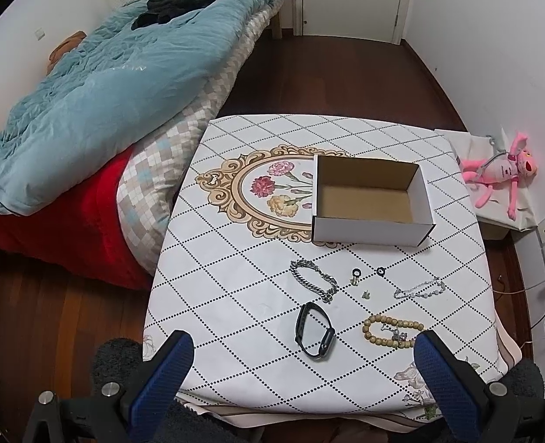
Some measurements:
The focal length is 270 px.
straight-line distance the blue quilt at (104,88) to the open cardboard box at (370,201): 602 mm.
measured depth of the open cardboard box at (370,201): 439 mm.
depth reading for the printed floral medallion at (257,193): 473 mm.
camera range to the tabletop at (445,167): 475 mm.
camera range to the bed at (160,163): 525 mm.
farther item, the surface at (78,186) vs the surface at (387,105): The surface at (387,105).
the blue quilt at (104,88) z-depth: 451 mm.
